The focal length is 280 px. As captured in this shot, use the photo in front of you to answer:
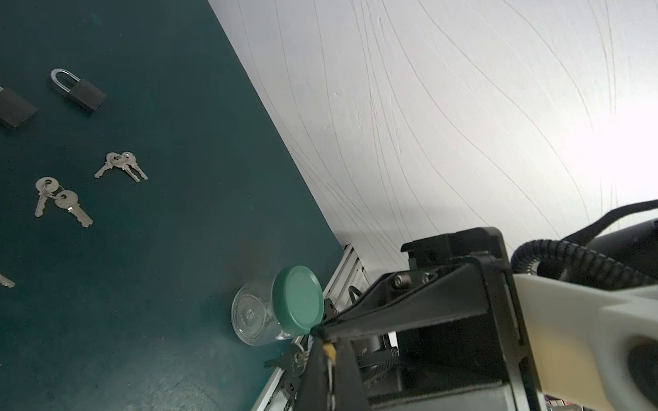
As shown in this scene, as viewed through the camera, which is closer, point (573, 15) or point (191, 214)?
point (191, 214)

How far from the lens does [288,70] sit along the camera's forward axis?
0.682 meters

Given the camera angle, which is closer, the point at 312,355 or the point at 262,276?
the point at 312,355

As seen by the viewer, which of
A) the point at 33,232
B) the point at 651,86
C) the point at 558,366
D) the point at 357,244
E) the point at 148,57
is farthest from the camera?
the point at 357,244

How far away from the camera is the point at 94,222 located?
30.3cm

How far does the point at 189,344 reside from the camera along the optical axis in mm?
340

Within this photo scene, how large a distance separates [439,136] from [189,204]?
0.509m

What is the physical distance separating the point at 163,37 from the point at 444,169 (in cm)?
60.2

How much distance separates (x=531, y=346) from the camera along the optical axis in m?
0.136

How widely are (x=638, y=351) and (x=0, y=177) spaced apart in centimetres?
43.5

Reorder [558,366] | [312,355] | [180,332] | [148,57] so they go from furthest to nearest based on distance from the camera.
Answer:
[148,57]
[180,332]
[558,366]
[312,355]

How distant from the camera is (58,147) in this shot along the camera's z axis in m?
0.300

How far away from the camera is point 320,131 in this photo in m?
0.703

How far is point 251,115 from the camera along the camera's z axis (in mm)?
611

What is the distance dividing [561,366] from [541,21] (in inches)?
23.37

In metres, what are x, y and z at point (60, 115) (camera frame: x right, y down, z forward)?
(-0.305, -0.095, 0.312)

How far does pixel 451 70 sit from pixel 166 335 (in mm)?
636

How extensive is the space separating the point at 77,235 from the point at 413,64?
24.04 inches

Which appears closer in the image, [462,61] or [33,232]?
[33,232]

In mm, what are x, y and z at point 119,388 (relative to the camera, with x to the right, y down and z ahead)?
(-204, 166, 273)

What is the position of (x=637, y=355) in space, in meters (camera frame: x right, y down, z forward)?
(0.091, 0.042, 0.085)

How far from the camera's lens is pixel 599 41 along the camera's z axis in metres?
0.478

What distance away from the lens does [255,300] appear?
0.420 m
